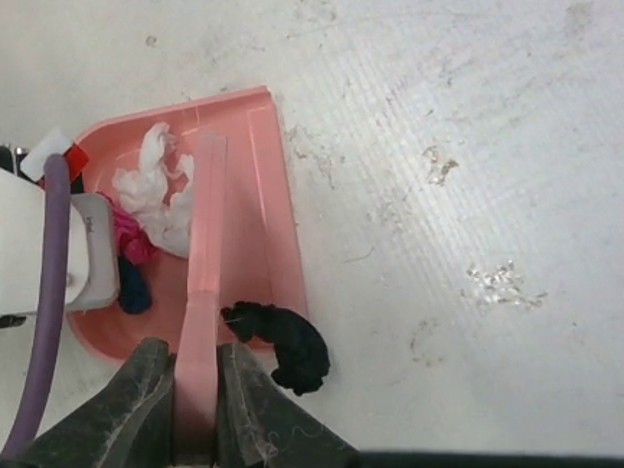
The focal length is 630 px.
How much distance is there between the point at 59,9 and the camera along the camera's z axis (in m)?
0.39

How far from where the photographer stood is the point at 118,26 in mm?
385

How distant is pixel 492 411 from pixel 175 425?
0.25m

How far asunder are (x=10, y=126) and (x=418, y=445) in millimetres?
318

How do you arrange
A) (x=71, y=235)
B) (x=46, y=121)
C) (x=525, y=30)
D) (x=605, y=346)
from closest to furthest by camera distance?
1. (x=71, y=235)
2. (x=605, y=346)
3. (x=525, y=30)
4. (x=46, y=121)

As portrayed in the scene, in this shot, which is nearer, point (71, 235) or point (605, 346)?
point (71, 235)

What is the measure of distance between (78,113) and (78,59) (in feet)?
0.11

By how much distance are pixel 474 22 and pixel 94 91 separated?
0.730ft

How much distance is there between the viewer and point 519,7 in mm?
347

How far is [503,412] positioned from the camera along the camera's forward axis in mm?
327

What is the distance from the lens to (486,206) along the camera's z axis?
33.9 cm

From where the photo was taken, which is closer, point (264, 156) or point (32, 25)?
point (264, 156)

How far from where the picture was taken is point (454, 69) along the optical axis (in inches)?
13.73

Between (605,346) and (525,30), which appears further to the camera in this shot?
(525,30)

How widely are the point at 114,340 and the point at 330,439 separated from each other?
0.932 ft

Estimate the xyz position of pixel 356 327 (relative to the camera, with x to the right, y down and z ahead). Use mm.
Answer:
(22, 51, 342)

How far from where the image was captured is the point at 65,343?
14.56 inches

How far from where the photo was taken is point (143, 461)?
2.99 inches

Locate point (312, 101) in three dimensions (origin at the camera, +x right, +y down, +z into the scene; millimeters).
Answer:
(-2, -73, 360)

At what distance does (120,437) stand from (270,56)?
0.32 meters

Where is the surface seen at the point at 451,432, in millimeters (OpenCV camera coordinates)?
(70, 102, 329)

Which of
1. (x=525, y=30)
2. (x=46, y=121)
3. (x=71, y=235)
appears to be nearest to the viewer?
(x=71, y=235)

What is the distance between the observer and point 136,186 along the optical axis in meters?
0.35
